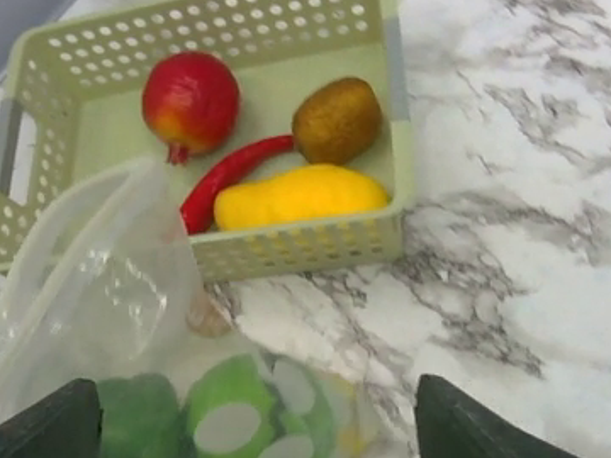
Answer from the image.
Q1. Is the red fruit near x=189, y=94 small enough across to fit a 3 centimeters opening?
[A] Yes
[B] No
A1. B

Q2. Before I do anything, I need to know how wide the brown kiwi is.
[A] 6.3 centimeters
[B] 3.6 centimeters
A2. A

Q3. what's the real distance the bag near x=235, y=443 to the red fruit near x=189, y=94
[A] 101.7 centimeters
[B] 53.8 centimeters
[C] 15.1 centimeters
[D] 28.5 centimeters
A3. D

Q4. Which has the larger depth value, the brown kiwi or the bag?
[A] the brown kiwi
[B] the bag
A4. A

